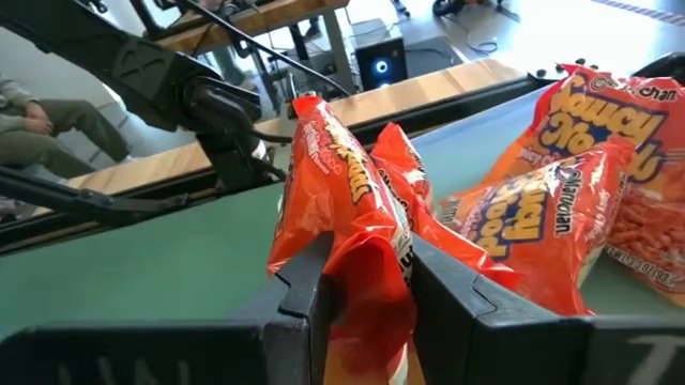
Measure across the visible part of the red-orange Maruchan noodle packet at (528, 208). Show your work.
Physical span: about 7.9 cm
Endpoints: (467, 191), (608, 231)
Span in pixels = sqrt((608 - 467)^2 + (231 - 191)^2) = 147 px
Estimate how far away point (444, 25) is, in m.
2.84
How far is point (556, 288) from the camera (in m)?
0.14
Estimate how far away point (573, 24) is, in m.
2.26
